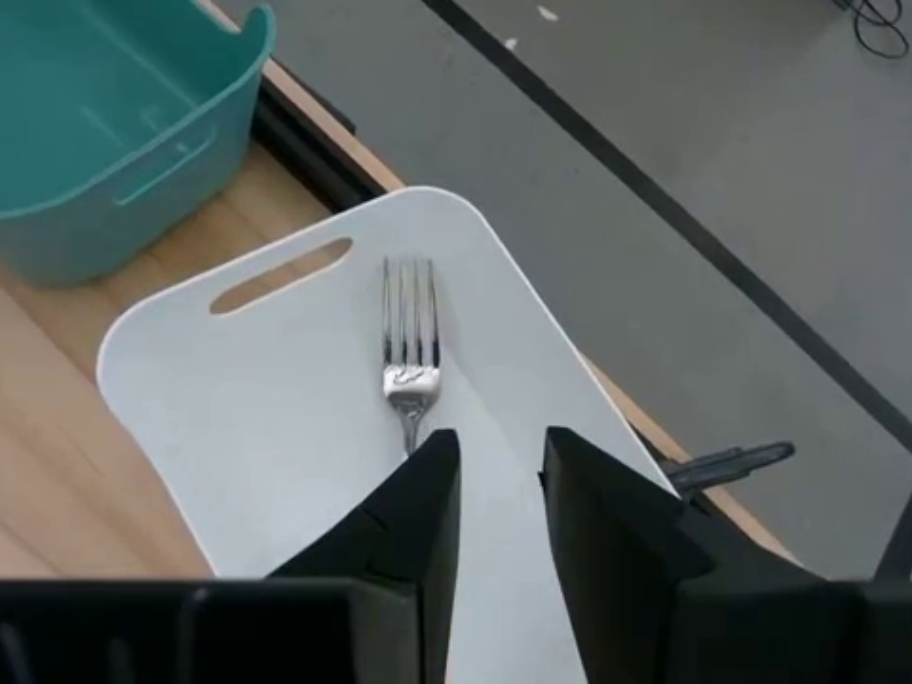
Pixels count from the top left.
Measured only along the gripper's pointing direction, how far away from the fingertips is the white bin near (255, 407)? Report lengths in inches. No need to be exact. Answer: 5 in
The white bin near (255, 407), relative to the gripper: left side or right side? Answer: Left
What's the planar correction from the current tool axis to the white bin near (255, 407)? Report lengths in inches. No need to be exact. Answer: Left by 4 in / down by 2 in
